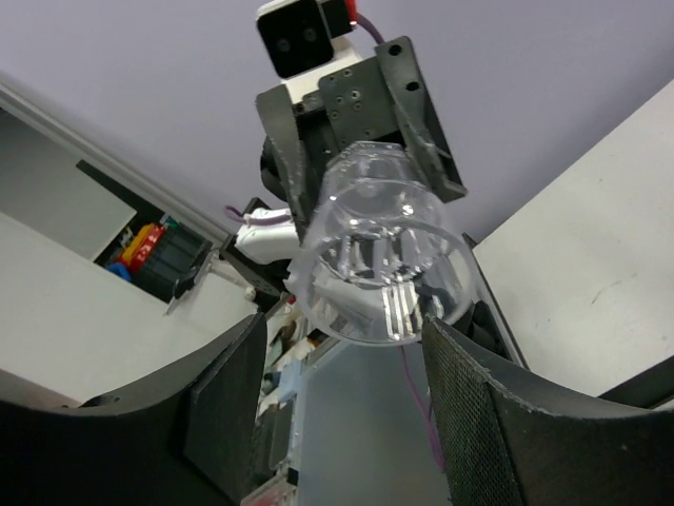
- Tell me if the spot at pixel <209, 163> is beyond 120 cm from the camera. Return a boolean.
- False
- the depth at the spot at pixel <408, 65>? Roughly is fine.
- 23 cm
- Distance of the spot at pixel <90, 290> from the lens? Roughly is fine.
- 310 cm
